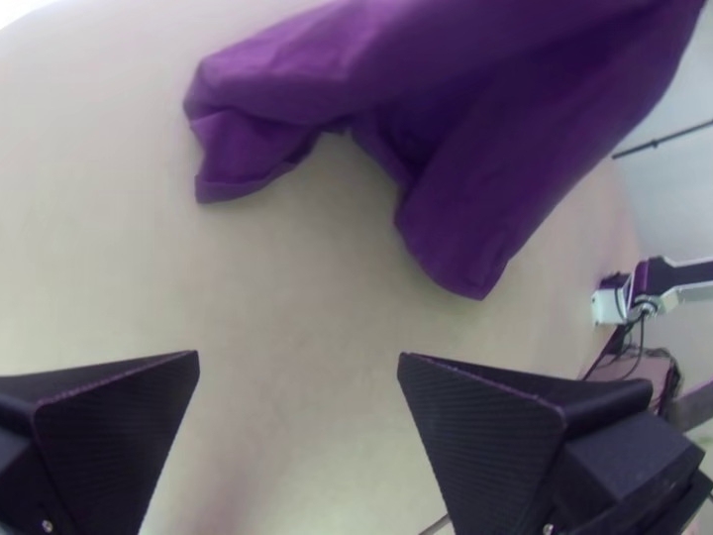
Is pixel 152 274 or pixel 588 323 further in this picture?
pixel 588 323

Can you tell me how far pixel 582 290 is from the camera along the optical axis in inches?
17.50

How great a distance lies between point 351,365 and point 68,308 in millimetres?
241

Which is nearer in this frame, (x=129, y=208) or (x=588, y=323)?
(x=129, y=208)

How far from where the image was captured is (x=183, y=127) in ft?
0.804

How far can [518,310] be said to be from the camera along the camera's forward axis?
1.228ft

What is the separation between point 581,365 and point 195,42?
2.149 feet

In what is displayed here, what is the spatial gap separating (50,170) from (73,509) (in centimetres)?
29.1

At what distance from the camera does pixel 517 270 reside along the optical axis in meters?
0.378

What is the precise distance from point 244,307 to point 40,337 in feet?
0.588

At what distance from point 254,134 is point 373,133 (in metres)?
0.106

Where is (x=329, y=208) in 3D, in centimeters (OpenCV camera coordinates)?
(-2.3, -5.0, 28.9)

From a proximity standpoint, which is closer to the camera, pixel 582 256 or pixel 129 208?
pixel 129 208

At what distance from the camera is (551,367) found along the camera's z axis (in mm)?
399

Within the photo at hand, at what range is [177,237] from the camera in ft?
0.778

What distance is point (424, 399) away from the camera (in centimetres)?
9.6

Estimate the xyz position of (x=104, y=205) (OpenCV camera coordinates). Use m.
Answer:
(-0.197, -0.051, 0.214)

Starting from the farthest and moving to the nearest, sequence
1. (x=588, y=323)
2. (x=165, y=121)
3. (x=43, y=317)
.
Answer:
(x=588, y=323) → (x=165, y=121) → (x=43, y=317)

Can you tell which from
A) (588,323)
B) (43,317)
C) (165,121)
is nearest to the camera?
(43,317)

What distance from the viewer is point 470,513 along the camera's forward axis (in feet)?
0.222

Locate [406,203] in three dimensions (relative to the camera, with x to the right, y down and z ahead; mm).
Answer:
(45, -56, 299)

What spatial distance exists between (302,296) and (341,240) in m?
0.059

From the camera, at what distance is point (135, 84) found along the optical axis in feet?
0.751
